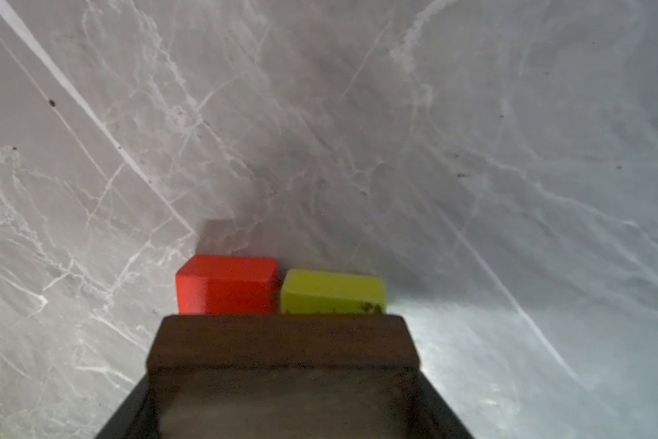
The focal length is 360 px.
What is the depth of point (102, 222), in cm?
12.8
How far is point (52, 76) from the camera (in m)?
0.120
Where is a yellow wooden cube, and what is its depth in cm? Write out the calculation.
Pixel: (315, 292)
Opposite edges: (281, 291), (384, 291)
Size in pixels = 384 - 281 = 103 px
Real size: about 3.0 cm
Depth = focal length * real size / size in pixels = 360 * 3.0 / 103 = 10.5 cm
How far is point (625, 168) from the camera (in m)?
0.095
